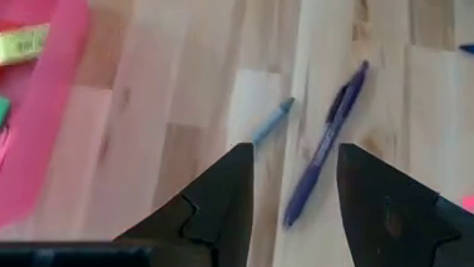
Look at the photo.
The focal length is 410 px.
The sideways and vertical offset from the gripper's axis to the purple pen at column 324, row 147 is 1.3in to the right and 3.3in down.
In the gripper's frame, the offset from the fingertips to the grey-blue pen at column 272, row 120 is 0.2in to the left, 2.7in down and 7.3in forward.
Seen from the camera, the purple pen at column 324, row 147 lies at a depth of 11.9in.
